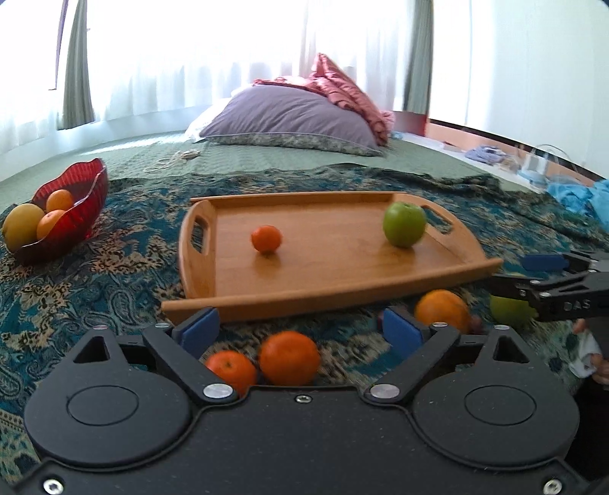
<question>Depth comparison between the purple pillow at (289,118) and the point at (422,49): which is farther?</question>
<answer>the point at (422,49)</answer>
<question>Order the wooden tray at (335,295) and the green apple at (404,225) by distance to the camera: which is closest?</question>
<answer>the wooden tray</answer>
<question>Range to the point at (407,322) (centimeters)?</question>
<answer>11.3 cm</answer>
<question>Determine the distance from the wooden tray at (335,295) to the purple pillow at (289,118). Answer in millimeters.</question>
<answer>882 mm</answer>
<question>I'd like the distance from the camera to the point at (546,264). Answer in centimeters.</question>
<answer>22.5 cm</answer>
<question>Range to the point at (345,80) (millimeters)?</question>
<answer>1137 mm</answer>
